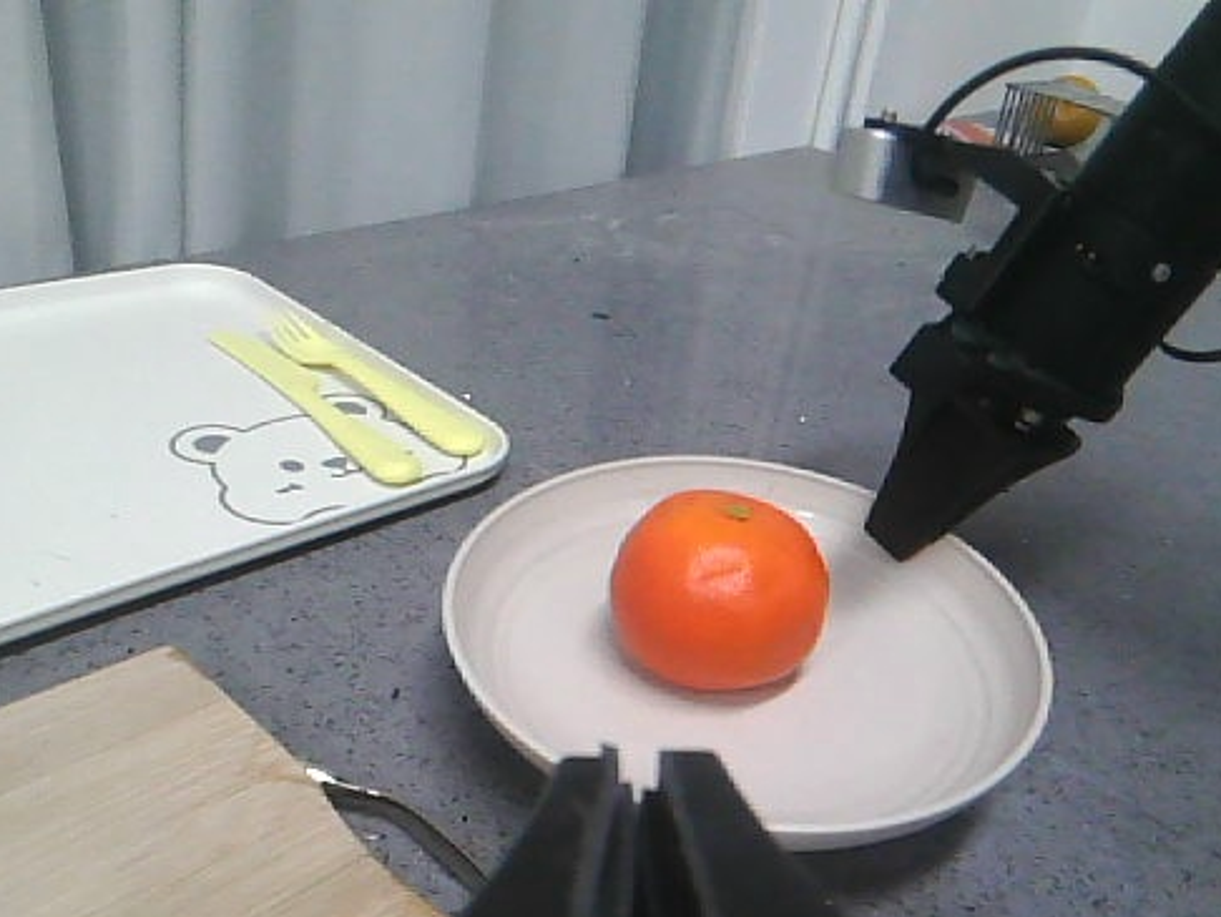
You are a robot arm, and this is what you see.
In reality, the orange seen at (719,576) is 3 inches wide.
